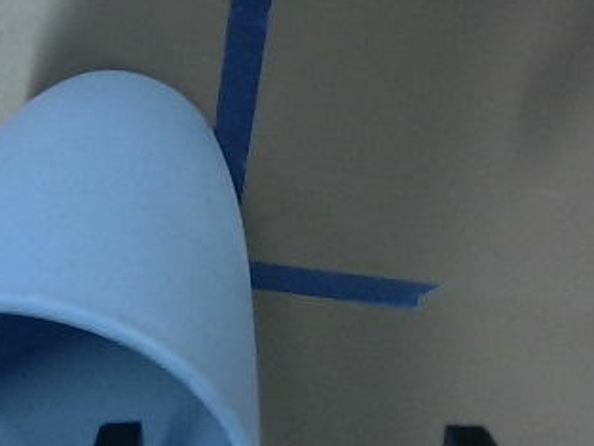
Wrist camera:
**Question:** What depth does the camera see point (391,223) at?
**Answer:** 24.5cm.

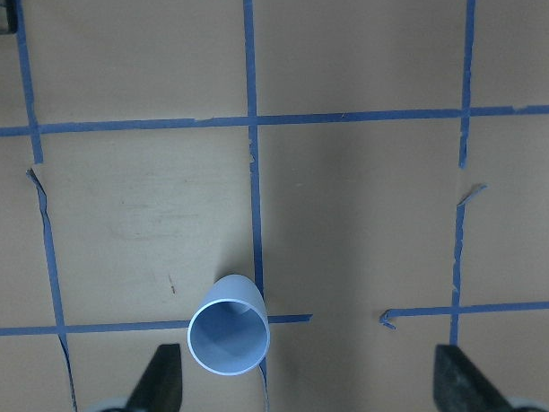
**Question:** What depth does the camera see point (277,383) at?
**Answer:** 52.2cm.

